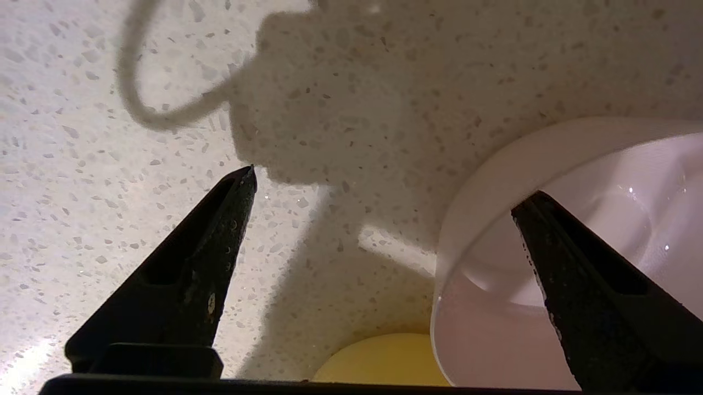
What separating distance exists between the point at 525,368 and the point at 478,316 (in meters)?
0.03

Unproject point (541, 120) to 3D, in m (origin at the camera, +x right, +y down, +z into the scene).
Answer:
(0.073, -0.032, 0.138)

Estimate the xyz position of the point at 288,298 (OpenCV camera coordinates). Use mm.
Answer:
(-31, 47, 175)

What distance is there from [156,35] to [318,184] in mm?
77

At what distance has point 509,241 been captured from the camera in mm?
150

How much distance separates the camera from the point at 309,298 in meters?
0.17

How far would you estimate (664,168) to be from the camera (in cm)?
13.6

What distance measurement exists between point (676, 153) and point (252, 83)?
16.0 centimetres

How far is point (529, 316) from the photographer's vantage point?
0.16 meters

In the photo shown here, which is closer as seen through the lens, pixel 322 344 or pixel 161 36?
pixel 161 36

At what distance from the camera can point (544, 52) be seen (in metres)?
0.12

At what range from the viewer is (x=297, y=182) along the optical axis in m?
0.15

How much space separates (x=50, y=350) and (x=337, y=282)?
0.16 meters

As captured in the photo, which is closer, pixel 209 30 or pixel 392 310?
pixel 209 30

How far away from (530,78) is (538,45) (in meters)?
0.01

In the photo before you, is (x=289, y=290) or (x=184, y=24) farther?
(x=289, y=290)

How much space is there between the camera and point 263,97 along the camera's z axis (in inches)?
5.19

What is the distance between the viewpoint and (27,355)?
0.608ft

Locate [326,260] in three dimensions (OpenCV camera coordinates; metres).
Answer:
(-0.012, 0.027, 0.165)

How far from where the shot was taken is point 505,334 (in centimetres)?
15.1

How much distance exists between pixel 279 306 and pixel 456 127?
0.12 meters
